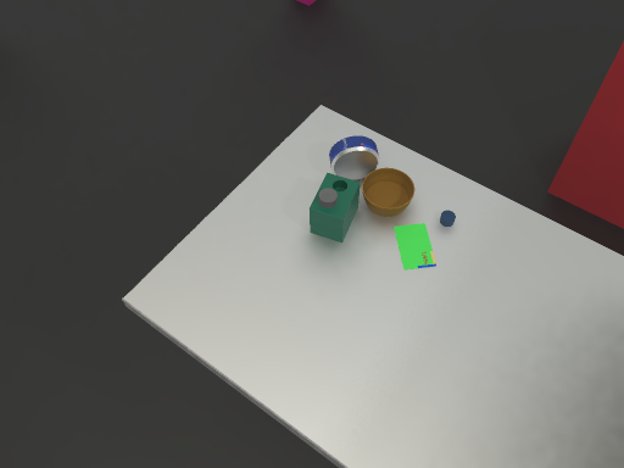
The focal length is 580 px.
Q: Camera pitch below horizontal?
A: About 56 degrees
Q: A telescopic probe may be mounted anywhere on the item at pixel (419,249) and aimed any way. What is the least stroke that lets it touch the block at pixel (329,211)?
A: About 0.07 metres
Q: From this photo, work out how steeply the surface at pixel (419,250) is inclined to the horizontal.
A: About 0 degrees
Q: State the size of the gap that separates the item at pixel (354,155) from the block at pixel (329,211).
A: About 0.03 metres
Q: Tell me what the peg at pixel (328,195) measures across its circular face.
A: About 0.03 metres
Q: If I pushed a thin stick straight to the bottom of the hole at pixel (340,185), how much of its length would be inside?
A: About 0.02 metres
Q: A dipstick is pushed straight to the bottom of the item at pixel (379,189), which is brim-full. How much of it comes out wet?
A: About 0.03 metres
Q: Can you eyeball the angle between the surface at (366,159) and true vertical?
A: About 0 degrees
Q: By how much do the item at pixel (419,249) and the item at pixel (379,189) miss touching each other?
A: About 0.02 metres
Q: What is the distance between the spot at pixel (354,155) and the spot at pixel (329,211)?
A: About 0.12 metres
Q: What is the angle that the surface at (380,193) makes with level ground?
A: About 0 degrees
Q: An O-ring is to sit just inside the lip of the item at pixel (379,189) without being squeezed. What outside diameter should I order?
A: About 0.09 metres
